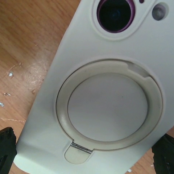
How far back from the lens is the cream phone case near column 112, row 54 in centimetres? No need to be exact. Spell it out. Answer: Seven centimetres.
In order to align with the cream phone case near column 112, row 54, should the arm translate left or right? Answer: Right.
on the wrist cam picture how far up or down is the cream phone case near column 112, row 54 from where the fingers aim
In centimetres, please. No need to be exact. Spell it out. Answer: Up six centimetres.
